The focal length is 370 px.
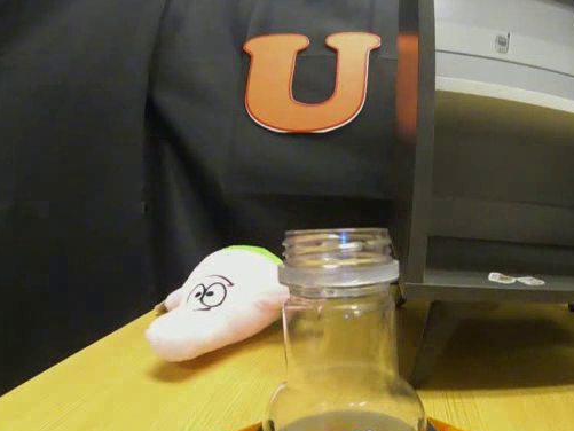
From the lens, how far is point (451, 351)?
1.247 ft

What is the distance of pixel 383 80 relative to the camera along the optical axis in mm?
698

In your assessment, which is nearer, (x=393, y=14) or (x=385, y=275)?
(x=385, y=275)

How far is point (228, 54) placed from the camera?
0.789m

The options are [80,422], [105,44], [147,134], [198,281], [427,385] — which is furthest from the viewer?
[147,134]

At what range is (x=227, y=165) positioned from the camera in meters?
0.782

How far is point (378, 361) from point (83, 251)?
2.448ft

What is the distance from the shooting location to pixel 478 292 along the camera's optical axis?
27.4cm

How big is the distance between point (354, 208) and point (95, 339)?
2.124 feet

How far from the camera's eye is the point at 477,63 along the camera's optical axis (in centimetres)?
49.8

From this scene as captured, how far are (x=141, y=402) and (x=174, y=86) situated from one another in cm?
76.3

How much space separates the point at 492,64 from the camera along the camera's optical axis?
491mm

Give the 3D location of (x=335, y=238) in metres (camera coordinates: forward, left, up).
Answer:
(0.103, -0.014, -0.008)

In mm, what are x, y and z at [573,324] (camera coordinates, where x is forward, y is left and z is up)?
(404, -428, -175)

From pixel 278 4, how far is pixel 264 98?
309mm

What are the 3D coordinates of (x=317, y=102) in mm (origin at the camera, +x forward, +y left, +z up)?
(734, -55, 269)

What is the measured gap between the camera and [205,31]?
80.0cm

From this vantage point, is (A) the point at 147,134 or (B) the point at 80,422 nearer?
(B) the point at 80,422

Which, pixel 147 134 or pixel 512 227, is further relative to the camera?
pixel 147 134

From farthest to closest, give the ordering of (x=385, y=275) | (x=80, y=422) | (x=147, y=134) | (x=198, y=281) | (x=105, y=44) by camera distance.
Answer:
(x=147, y=134), (x=105, y=44), (x=198, y=281), (x=80, y=422), (x=385, y=275)

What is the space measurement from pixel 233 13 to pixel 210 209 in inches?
22.30

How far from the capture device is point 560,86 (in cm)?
46.2

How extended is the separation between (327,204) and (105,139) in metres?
0.508
